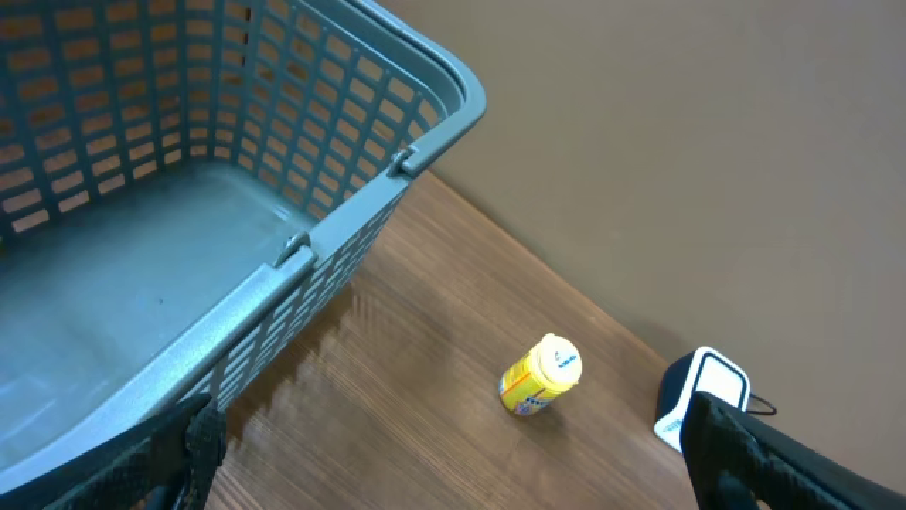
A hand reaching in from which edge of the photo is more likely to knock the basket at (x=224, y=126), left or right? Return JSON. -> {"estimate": "left"}
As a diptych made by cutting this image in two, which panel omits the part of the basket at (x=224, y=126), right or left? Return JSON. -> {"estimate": "right"}
